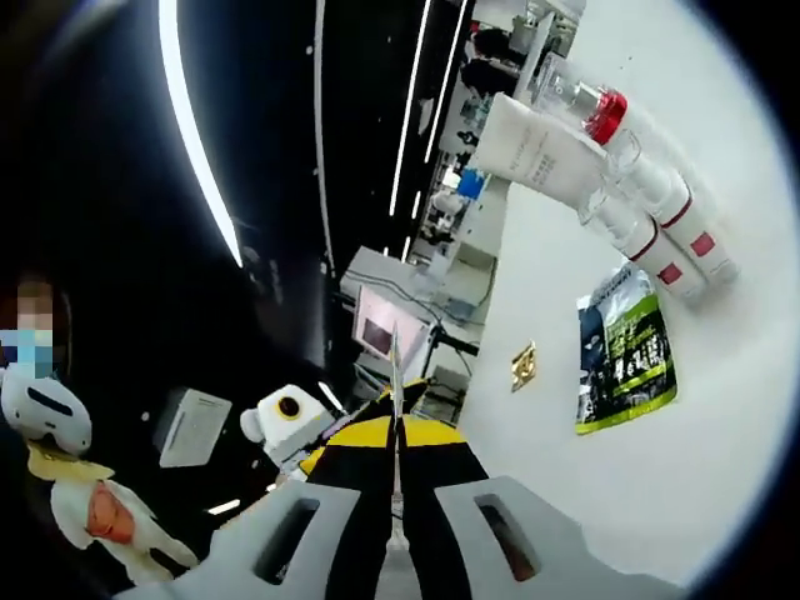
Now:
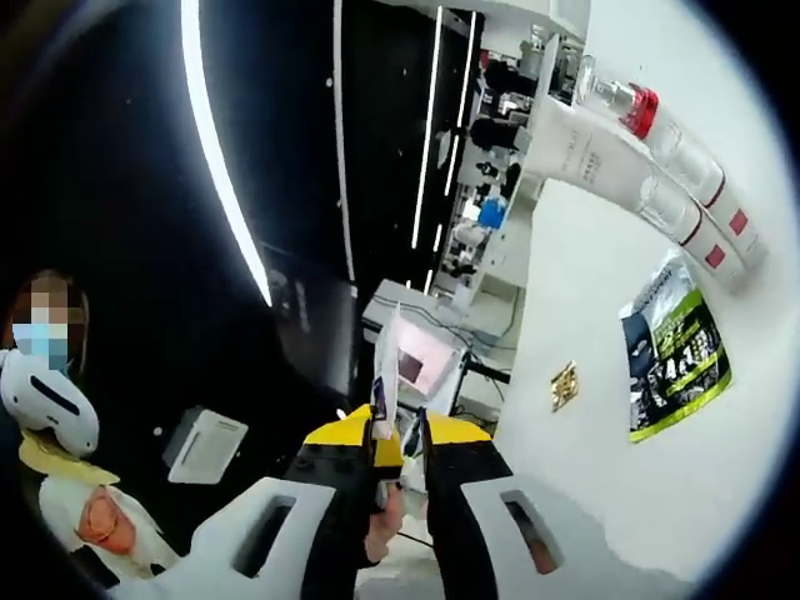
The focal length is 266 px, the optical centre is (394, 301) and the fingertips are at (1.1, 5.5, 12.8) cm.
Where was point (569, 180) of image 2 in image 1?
[517, 180]
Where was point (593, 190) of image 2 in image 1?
[543, 191]
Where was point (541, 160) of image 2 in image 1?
[490, 157]
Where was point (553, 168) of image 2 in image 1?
[501, 166]
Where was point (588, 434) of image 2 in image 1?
[540, 418]
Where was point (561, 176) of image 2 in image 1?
[510, 175]
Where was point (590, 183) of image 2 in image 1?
[540, 184]
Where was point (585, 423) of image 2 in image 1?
[539, 406]
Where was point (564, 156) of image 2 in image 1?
[514, 156]
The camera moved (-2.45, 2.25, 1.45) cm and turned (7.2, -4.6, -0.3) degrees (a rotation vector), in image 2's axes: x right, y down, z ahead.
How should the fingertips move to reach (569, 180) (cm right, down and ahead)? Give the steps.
Same point in image 1: (517, 180)
Lens distortion: too large to triangulate
Depth by eye ≈ 14.4 cm
Right of the camera ≈ 12.4 cm
Down from the camera ≈ -8.6 cm
From the fingertips = (right, down, depth) - fingertips = (12.4, -8.6, 14.4) - (1.1, 5.5, 12.8) = (11.3, -14.1, 1.6) cm
Between the fingers? no
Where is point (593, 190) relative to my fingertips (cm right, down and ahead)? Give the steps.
Same point in image 1: (543, 191)
Lens distortion: too large to triangulate
Depth by eye ≈ 13.7 cm
Right of the camera ≈ 14.1 cm
Down from the camera ≈ -7.9 cm
From the fingertips = (right, down, depth) - fingertips = (14.1, -7.9, 13.7) - (1.1, 5.5, 12.8) = (13.0, -13.4, 0.9) cm
Between the fingers? no
